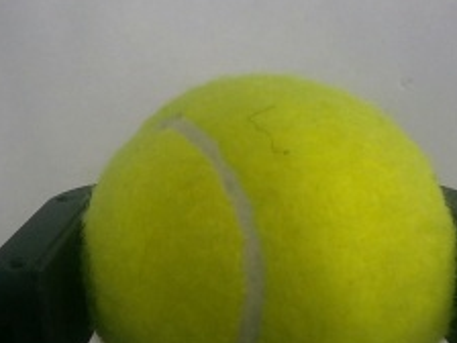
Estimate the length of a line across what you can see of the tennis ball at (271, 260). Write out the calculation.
Real size ~ 6.5 cm
Endpoints: (86, 260), (453, 260)
Size in the image = 453 - 86 = 367 px
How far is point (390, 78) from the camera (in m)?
0.177
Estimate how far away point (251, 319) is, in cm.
6.4
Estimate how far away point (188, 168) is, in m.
0.070
